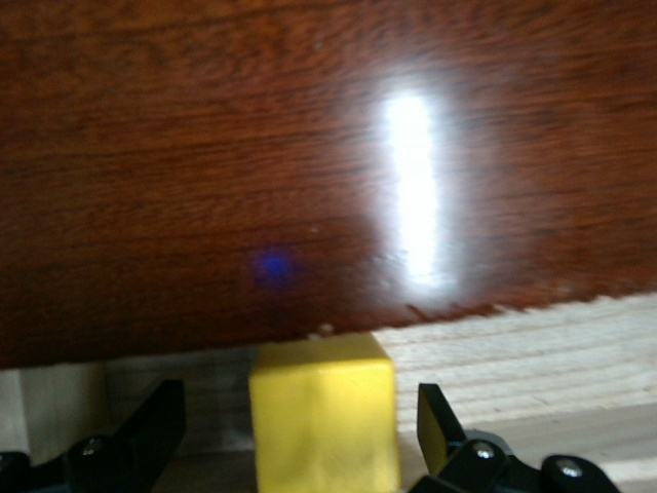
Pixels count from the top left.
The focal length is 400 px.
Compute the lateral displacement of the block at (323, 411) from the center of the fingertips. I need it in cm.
Should be 0.8 cm right.
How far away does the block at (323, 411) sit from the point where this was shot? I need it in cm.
Depth: 13.2 cm.
